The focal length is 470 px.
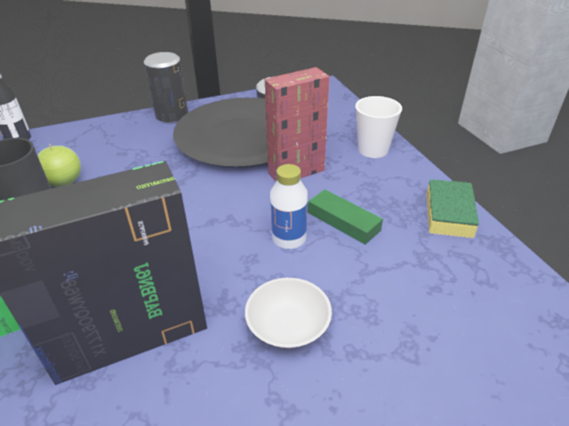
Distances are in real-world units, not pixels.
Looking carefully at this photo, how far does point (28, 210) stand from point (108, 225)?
0.068 m

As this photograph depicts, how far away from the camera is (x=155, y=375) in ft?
1.663

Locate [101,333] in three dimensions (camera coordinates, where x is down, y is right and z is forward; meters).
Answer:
(0.124, -0.188, 0.483)

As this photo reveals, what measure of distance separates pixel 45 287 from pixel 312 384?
11.02 inches

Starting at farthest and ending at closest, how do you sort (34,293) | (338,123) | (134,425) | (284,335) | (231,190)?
(338,123), (231,190), (284,335), (134,425), (34,293)

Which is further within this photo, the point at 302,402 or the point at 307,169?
the point at 307,169

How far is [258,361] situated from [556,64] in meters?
1.888

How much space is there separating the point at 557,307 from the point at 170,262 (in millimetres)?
463

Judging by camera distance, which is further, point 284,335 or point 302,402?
point 284,335

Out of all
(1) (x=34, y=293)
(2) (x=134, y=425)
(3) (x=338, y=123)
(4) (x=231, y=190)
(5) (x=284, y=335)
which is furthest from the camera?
(3) (x=338, y=123)

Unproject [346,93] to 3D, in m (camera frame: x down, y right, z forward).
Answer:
(-0.262, 0.135, 1.026)

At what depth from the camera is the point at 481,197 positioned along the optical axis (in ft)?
5.998

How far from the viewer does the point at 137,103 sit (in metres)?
2.479

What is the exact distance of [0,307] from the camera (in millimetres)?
524

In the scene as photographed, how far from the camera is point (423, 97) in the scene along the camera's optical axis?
2496mm

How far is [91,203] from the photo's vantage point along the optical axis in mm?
410

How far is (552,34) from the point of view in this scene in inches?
68.81

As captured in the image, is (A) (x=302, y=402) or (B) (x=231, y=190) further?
(B) (x=231, y=190)

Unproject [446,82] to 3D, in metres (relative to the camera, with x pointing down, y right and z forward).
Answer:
(-0.729, 0.909, 2.627)

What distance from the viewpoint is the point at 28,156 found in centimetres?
64.6

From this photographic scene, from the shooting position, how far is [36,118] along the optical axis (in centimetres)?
236.4

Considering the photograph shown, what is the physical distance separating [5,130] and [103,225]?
593 millimetres

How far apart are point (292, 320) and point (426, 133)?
72.66 inches
